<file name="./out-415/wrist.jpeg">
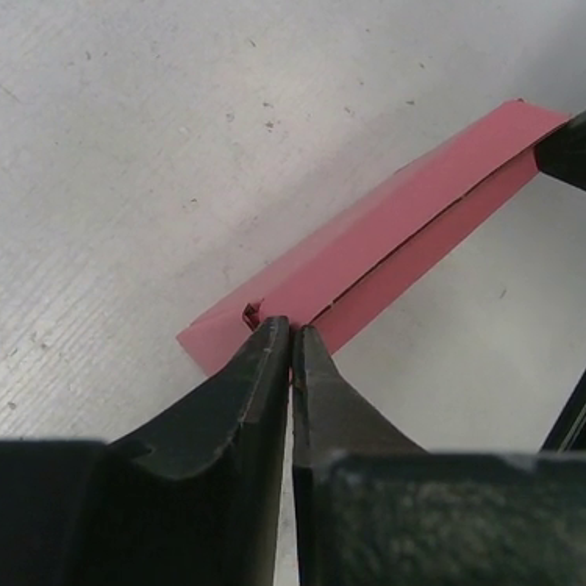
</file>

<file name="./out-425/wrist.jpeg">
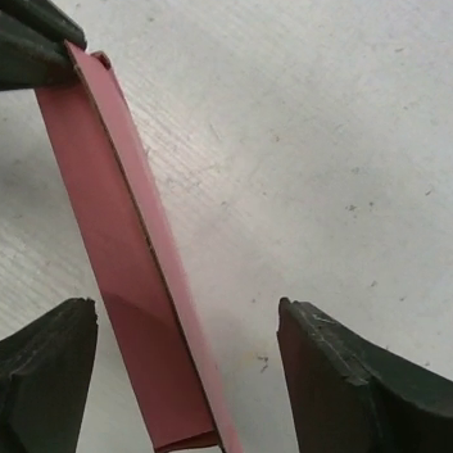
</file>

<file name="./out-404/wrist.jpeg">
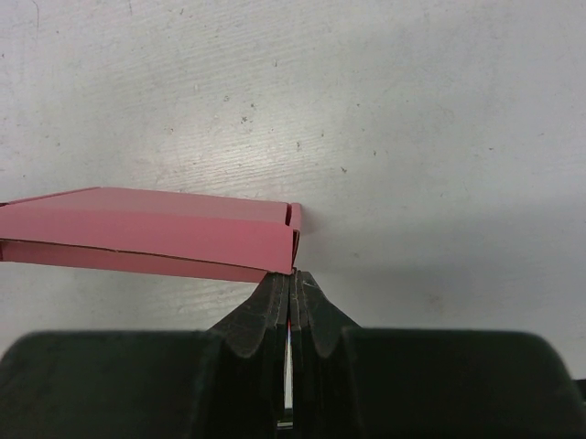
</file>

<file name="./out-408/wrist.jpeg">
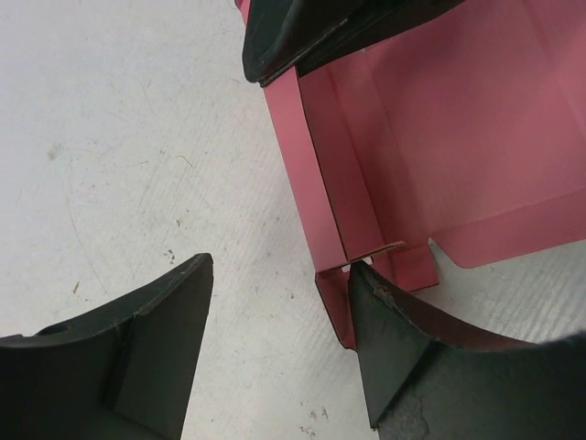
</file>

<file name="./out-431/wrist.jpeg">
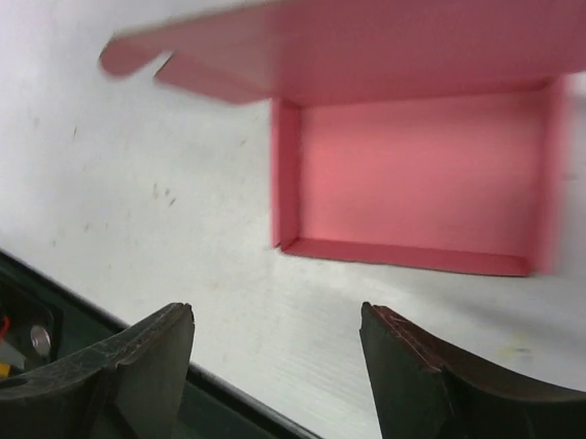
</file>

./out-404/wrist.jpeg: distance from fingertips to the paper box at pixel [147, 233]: 56mm.
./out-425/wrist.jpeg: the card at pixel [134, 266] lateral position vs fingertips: 13mm left.
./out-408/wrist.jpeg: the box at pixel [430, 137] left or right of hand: Right.
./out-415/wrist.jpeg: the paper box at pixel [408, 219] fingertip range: 54mm.
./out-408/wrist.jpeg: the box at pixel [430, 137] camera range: 196mm.
